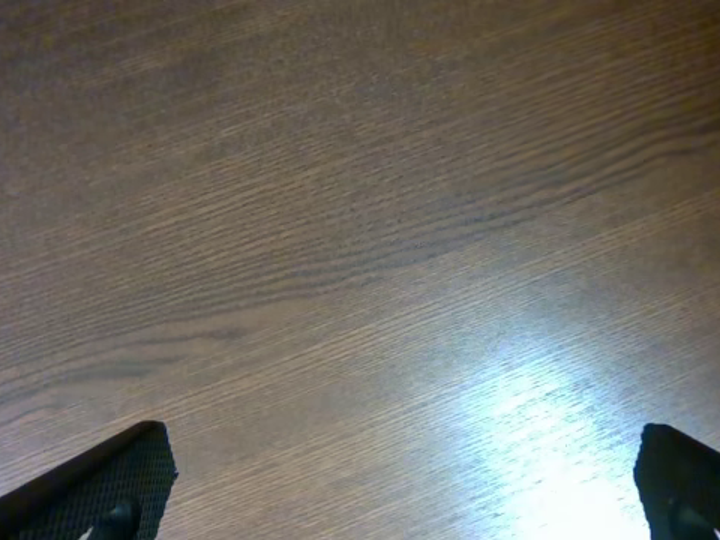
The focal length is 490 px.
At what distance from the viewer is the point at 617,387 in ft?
0.92

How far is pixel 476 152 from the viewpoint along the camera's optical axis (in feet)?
0.82

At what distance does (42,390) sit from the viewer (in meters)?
0.25

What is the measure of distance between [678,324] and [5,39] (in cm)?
37.5

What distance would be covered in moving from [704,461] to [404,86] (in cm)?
21.1

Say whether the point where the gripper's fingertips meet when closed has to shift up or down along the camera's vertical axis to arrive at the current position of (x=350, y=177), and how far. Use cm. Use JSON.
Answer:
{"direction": "up", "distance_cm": 8.1}

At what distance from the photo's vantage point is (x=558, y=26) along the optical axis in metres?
0.24

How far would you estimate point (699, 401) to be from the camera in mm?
286

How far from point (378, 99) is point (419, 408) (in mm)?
167

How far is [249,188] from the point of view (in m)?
0.24

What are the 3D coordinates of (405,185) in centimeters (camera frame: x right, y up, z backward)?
(2.4, 4.4, -24.9)

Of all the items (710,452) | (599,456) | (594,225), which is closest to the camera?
(710,452)

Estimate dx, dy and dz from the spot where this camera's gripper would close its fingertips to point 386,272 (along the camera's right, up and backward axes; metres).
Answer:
(0.007, 0.033, -0.162)

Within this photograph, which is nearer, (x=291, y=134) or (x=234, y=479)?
(x=291, y=134)

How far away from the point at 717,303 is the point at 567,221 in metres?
0.11

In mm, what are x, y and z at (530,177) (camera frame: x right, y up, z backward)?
(91, 49, -254)

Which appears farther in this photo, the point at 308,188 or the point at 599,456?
the point at 599,456

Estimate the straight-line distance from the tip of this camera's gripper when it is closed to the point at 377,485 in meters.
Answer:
0.20

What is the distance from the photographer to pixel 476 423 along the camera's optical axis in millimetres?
276

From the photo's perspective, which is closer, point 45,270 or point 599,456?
point 45,270

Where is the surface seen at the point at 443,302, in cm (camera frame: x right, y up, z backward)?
(4.6, -1.7, -26.2)

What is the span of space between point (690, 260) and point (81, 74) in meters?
0.33

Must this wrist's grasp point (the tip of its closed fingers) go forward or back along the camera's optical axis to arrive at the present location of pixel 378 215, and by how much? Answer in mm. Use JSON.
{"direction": "forward", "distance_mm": 156}

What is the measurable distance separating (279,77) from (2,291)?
167mm

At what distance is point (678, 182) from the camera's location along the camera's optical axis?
0.854ft

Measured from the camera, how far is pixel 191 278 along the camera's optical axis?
0.818 ft

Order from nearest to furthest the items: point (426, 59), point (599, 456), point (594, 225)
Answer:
point (426, 59) < point (594, 225) < point (599, 456)
